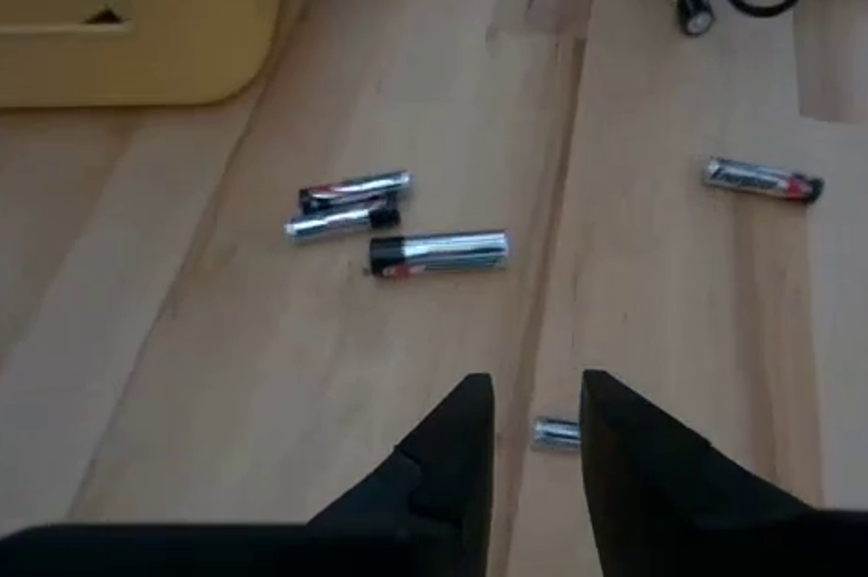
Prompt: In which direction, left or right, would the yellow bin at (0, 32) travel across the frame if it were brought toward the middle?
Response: right

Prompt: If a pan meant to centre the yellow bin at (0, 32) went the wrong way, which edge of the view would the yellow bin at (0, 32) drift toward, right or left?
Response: left

